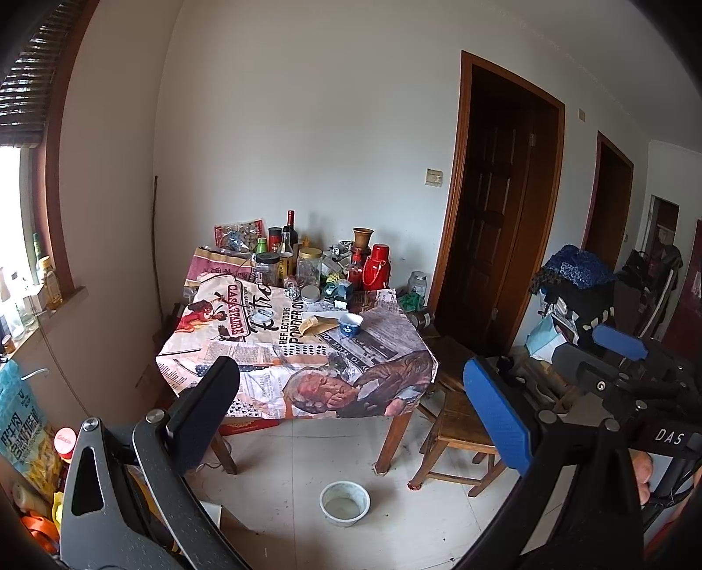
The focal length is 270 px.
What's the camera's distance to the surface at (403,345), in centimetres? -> Approx. 75 centimetres
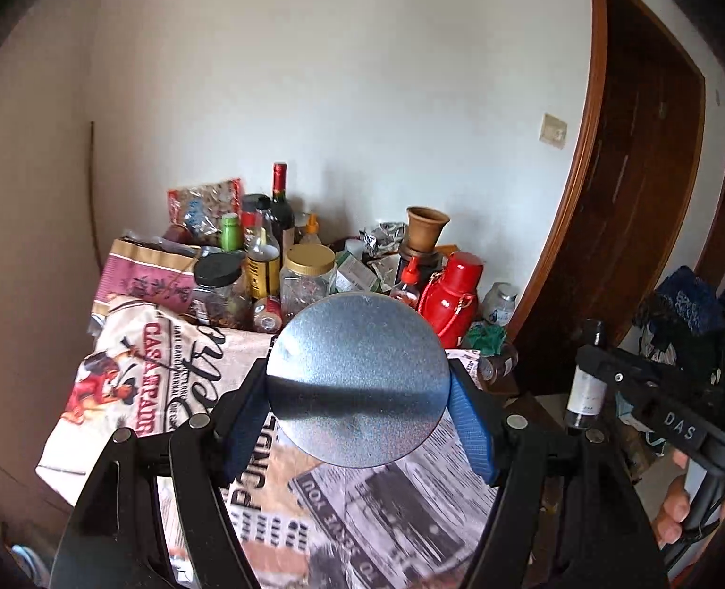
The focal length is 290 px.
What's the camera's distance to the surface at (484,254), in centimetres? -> Approx. 77 centimetres
